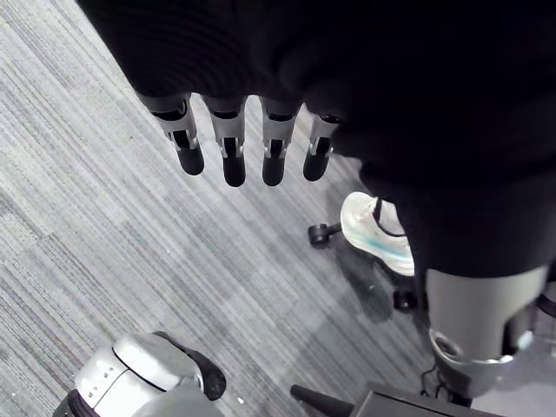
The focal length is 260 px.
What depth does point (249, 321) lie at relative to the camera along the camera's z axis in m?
0.660

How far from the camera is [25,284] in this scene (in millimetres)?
532

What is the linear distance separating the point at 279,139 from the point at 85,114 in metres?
0.711

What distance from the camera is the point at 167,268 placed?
62.3 cm

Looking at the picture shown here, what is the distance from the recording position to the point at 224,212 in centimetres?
69.8

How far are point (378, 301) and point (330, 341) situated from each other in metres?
0.200

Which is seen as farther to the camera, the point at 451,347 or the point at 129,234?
the point at 129,234

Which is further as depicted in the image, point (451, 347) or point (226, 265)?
point (226, 265)

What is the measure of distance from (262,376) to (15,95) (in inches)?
34.25

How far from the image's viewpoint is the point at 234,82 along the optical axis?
0.071 meters

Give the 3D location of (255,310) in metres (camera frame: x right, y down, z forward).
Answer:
(-0.073, 0.236, 0.670)

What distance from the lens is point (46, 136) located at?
1.961ft

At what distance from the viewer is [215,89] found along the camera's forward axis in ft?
0.244

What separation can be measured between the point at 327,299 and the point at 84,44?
922 millimetres

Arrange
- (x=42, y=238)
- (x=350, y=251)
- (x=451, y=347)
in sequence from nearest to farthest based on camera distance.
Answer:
(x=451, y=347) → (x=42, y=238) → (x=350, y=251)

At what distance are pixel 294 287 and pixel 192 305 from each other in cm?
26.2

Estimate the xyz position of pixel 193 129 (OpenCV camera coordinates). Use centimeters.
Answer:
(-4.6, -4.5, 13.3)

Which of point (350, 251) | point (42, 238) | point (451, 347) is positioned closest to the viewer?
point (451, 347)

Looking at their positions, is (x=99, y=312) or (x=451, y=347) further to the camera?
(x=99, y=312)

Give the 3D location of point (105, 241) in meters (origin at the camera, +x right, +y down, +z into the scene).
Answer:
(-0.401, 0.052, 0.594)

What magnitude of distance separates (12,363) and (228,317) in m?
0.417

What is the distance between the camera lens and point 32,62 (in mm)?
617

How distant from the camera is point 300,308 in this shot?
712 mm
